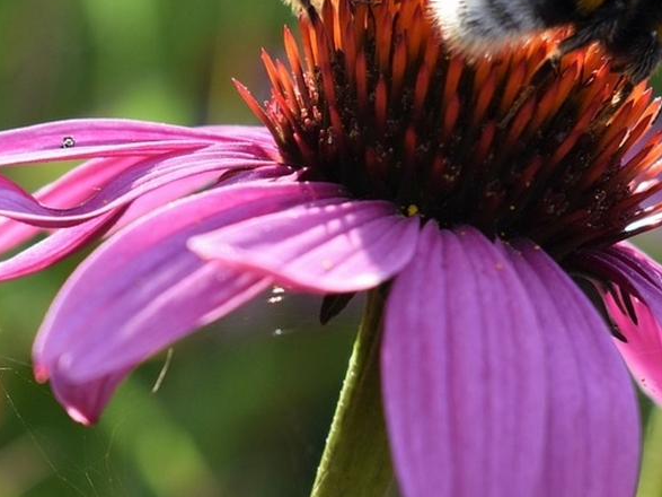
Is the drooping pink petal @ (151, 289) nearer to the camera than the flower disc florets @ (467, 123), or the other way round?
the drooping pink petal
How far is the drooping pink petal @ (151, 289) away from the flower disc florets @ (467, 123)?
1.3 in
